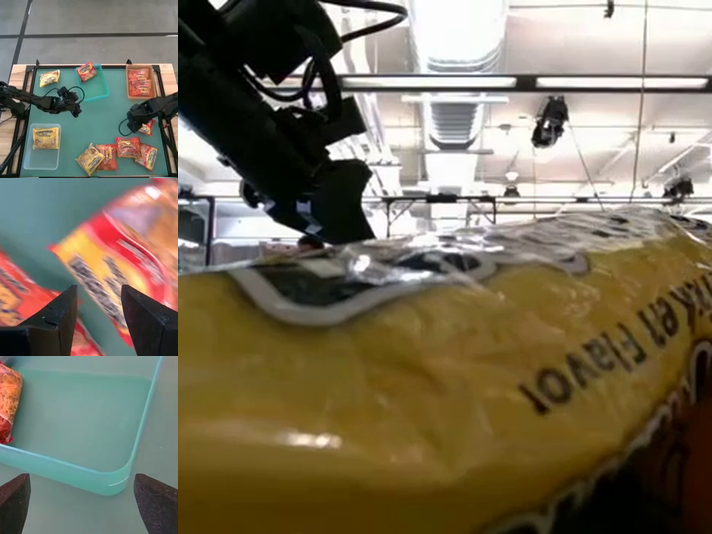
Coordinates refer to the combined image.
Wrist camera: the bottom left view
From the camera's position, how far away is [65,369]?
320mm

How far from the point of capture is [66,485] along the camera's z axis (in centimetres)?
21.6

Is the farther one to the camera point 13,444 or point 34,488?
point 13,444

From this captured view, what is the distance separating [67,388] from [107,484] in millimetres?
176

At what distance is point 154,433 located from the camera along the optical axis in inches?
9.22

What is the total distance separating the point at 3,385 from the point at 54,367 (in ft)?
0.320

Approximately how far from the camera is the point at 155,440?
0.229m

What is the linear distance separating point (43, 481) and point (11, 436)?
0.079 metres

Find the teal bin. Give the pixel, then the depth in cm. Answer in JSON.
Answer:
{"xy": [114, 412], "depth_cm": 25.8}

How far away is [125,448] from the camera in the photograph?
0.229 meters

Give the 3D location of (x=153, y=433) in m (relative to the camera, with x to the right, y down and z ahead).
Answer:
(0.069, -0.013, 0.234)

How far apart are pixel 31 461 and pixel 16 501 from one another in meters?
0.105

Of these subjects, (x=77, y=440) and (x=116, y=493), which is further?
(x=77, y=440)

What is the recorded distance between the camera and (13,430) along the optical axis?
0.269 meters

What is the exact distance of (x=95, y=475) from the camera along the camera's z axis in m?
0.154

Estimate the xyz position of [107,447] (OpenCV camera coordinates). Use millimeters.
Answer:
(20, 3, 233)

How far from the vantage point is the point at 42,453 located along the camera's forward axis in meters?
0.241

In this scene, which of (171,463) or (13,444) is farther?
(13,444)
